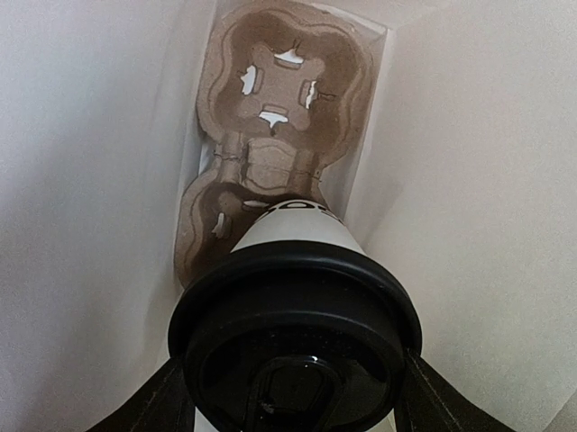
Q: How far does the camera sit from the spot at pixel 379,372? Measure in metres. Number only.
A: 0.077
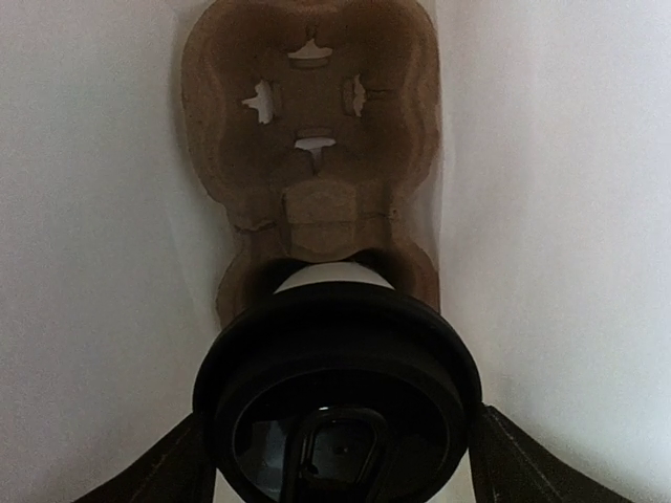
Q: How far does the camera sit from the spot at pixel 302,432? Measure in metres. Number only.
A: 0.086
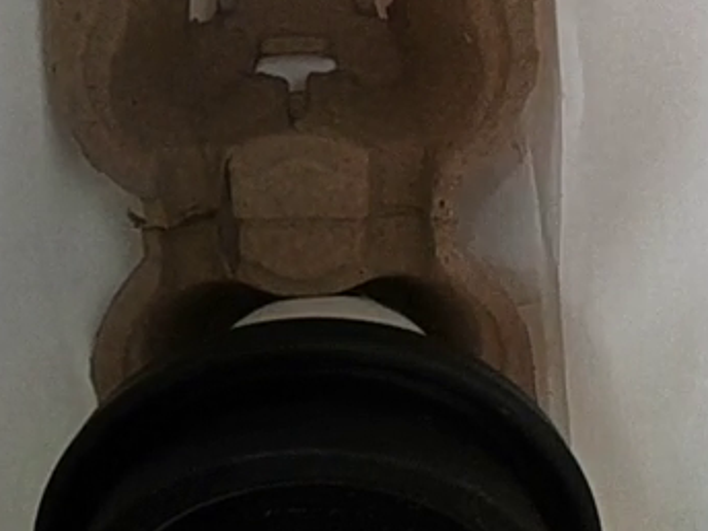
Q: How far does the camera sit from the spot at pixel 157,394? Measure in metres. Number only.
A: 0.081
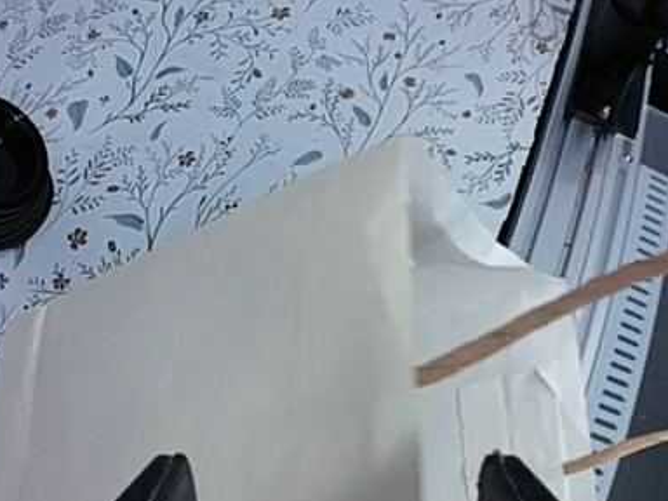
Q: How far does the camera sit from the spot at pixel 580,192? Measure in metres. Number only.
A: 0.448
